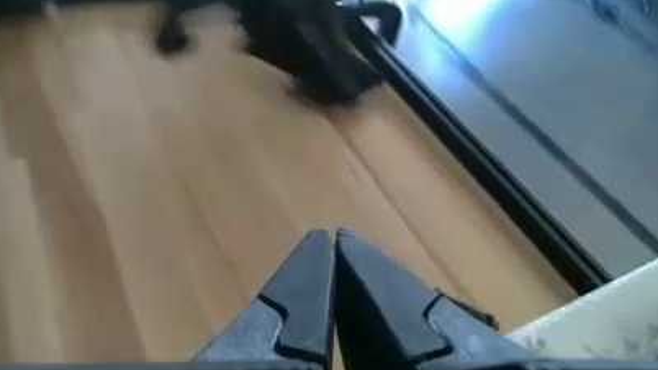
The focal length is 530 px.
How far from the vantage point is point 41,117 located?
43.7 cm

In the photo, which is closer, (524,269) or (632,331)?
(632,331)

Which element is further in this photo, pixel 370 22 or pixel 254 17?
pixel 370 22

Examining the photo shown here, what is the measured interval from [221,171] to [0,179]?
0.17 metres

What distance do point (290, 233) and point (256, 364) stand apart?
1.254 feet

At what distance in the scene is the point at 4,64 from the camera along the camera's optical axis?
47.0cm

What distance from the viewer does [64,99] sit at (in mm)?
457

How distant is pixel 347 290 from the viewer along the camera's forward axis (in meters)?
0.09

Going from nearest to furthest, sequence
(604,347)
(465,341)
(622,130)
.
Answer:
(465,341)
(604,347)
(622,130)

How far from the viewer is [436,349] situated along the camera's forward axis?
0.06m

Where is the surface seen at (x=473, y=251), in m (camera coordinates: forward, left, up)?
(0.446, -0.117, -0.054)

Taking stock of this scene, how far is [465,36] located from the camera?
267.0 centimetres

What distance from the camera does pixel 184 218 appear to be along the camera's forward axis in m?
0.40

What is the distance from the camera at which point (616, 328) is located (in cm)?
22.5

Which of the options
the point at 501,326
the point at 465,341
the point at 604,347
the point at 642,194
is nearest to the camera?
the point at 465,341

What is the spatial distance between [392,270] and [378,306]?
12mm

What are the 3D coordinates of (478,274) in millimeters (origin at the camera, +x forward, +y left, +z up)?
(432, -117, -70)

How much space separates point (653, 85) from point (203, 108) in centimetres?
283.5

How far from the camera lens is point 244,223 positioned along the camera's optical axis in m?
0.41

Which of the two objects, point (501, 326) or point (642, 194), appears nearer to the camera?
point (501, 326)

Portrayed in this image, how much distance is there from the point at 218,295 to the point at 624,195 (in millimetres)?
2071

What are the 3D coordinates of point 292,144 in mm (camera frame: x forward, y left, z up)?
(485, 35, 37)

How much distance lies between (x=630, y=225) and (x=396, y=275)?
216.5 centimetres
